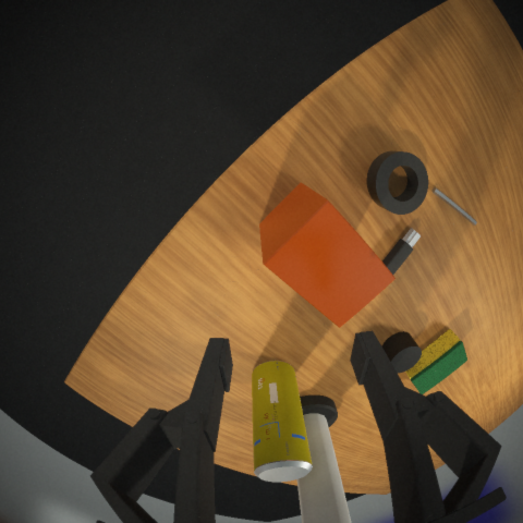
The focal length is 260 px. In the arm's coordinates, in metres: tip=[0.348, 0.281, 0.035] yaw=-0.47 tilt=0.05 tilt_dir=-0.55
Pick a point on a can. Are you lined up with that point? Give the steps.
Can: at (278, 424)
Going straight down, the gripper lands at: (274, 257)
Gap right in the picture ≈ -0.006 m
Gap up in the picture ≈ -0.127 m
Picture right, in the arm's axes = (cos(yaw), sin(yaw)) = (cos(-0.47), sin(-0.47)) = (0.892, -0.453)
Picture up, in the arm's axes = (-sin(yaw), cos(yaw)) = (0.453, 0.892)
Move = gap right × picture right + gap up × picture up = -0.006 × (0.892, -0.453) + (-0.127) × (0.453, 0.892) = (-0.063, -0.111) m
New position = tip + move = (0.348, 0.281) + (-0.063, -0.111) = (0.285, 0.170) m
Length of the move = √((-0.063)² + (-0.111)²) = 0.128 m
Lined up (within 0.02 m)? 0.128 ≥ 0.02, so no
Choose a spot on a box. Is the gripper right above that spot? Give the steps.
Box: at (321, 255)
Going straight down, the gripper lands at: (274, 257)
Gap right in the picture ≈ 0.021 m
Gap up in the picture ≈ 0.036 m
Picture right, in the arm's axes = (cos(yaw), sin(yaw)) = (cos(-0.47), sin(-0.47)) = (0.892, -0.453)
Picture up, in the arm's axes = (-sin(yaw), cos(yaw)) = (0.453, 0.892)
Move = gap right × picture right + gap up × picture up = 0.021 × (0.892, -0.453) + 0.036 × (0.453, 0.892) = (0.035, 0.023) m
New position = tip + move = (0.348, 0.281) + (0.035, 0.023) = (0.383, 0.304) m
Length of the move = √(0.035² + 0.023²) = 0.042 m
Lined up (within 0.02 m)? 0.042 ≥ 0.02, so no
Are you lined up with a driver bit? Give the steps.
Driver bit: at (453, 205)
Going straight down, the gripper lands at: (274, 257)
Gap right in the picture ≈ 0.189 m
Gap up in the picture ≈ 0.051 m
Picture right, in the arm's axes = (cos(yaw), sin(yaw)) = (cos(-0.47), sin(-0.47)) = (0.892, -0.453)
Picture up, in the arm's axes = (-sin(yaw), cos(yaw)) = (0.453, 0.892)
Move = gap right × picture right + gap up × picture up = 0.189 × (0.892, -0.453) + 0.051 × (0.453, 0.892) = (0.192, -0.040) m
New position = tip + move = (0.348, 0.281) + (0.192, -0.040) = (0.540, 0.241) m
Length of the move = √(0.192² + (-0.040)²) = 0.196 m
Lined up (within 0.02 m)? 0.196 ≥ 0.02, so no
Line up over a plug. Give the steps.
Plug: at (401, 251)
Going straight down, the gripper lands at: (274, 257)
Gap right in the picture ≈ 0.123 m
Gap up in the picture ≈ 0.005 m
Picture right, in the arm's axes = (cos(yaw), sin(yaw)) = (cos(-0.47), sin(-0.47)) = (0.892, -0.453)
Picture up, in the arm's axes = (-sin(yaw), cos(yaw)) = (0.453, 0.892)
Move = gap right × picture right + gap up × picture up = 0.123 × (0.892, -0.453) + 0.005 × (0.453, 0.892) = (0.112, -0.051) m
New position = tip + move = (0.348, 0.281) + (0.112, -0.051) = (0.460, 0.230) m
Length of the move = √(0.112² + (-0.051)²) = 0.123 m
Lined up before moving (within 0.02 m)? 0.123 ≥ 0.02, so no
